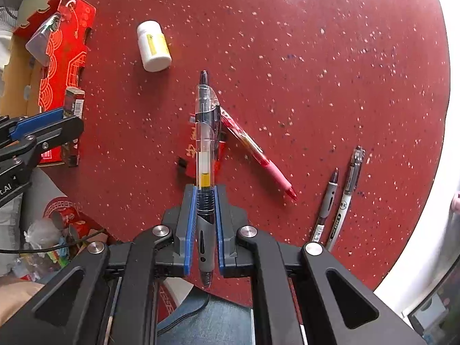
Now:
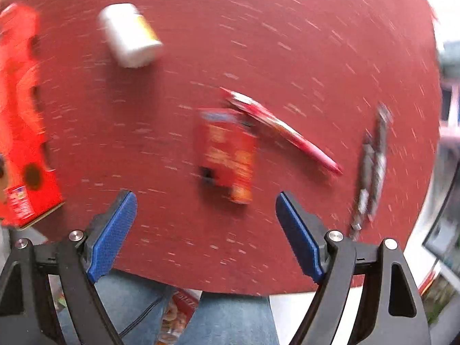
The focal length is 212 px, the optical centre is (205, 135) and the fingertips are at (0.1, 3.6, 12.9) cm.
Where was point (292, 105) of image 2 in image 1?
[265, 127]
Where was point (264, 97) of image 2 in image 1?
[240, 114]
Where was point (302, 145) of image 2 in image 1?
[264, 162]
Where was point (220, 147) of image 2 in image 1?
[194, 145]
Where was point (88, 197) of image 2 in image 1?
[98, 160]
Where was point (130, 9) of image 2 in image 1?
[157, 27]
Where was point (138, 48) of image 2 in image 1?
[155, 59]
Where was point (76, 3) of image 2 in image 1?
[124, 9]
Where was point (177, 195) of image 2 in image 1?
[157, 174]
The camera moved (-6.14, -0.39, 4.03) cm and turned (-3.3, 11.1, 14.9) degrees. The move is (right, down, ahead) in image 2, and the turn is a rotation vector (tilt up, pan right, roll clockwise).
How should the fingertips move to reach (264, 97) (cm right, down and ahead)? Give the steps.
Match in image 1: (240, 114)
Lens distortion: small
Corrected for the turn = (240, 114) rotated by (3.3, -11.1, -14.9) degrees = (191, 99)
Parallax in x = 191 - 264 = -73 px
Pixels from centre = 191 - 205 = -14 px
Depth = (focal length · move right - pixels from centre · move ahead) / parallax = (212 · (-6.14) - (-14) · 4.03) / (-73) = (-1301.68 - (-56.42)) / (-73) = -1245.26 / (-73) = 17.1 cm
Right of the camera ≈ 4.9 cm
Down from the camera ≈ -3.2 cm
Offset = (right, down, depth) - fingertips = (4.9, -3.2, 17.1) - (0.1, 3.6, 12.9) = (4.8, -6.8, 4.2) cm
Is that point where the fingertips would close? no
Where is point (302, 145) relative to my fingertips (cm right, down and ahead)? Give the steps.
Match in image 1: (264, 162)
Lens distortion: small
Corrected for the turn = (264, 162) rotated by (3.3, -11.1, -14.9) degrees = (225, 139)
Parallax in x = 225 - 302 = -77 px
Pixels from centre = 225 - 205 = 20 px
Depth = (focal length · move right - pixels from centre · move ahead) / parallax = (212 · (-6.14) - 20 · 4.03) / (-77) = (-1301.68 - 80.6) / (-77) = -1382.28 / (-77) = 18.0 cm
Right of the camera ≈ 9.1 cm
Down from the camera ≈ 0.9 cm
Offset = (right, down, depth) - fingertips = (9.1, 0.9, 18.0) - (0.1, 3.6, 12.9) = (9.0, -2.7, 5.1) cm
Is that point where the fingertips would close? no
